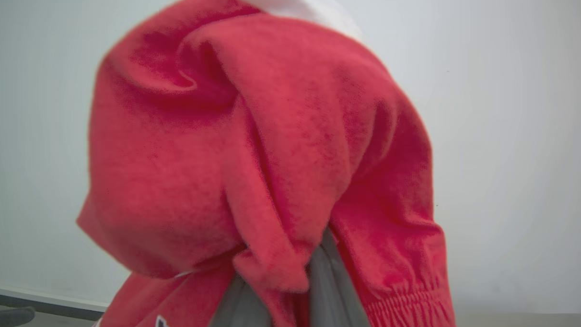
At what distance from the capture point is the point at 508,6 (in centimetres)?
59.1

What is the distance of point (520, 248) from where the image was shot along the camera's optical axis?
2.174 ft

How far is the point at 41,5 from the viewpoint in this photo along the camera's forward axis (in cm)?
58.6

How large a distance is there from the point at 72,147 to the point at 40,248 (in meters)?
0.326

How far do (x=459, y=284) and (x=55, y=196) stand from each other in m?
1.214

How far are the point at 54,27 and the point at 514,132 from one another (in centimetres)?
125.3

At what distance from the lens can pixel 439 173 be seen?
2.081 ft

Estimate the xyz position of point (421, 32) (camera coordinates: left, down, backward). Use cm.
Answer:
(-33.7, -33.9, -61.0)

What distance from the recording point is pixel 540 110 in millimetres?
627

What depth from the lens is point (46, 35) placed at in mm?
597

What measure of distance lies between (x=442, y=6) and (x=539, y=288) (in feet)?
3.007

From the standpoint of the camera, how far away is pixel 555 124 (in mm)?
629

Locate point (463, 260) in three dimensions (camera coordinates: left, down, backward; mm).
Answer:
(-526, 293, -671)

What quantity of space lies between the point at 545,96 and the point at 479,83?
8.24 inches

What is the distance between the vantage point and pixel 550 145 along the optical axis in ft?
2.086

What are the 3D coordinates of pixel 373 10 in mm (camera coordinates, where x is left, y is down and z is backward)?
(-208, -386, -605)

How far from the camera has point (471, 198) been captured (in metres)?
0.653

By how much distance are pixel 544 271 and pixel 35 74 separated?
159.9 cm
